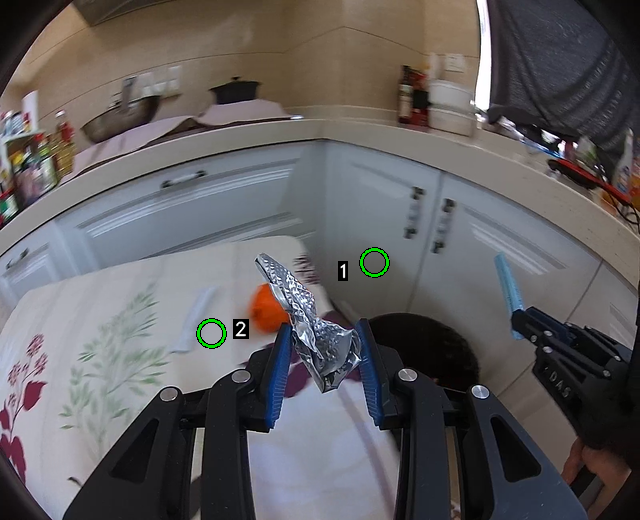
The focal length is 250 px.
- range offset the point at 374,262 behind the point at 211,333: 44.5 cm
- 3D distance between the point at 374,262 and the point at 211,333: 52.7 cm
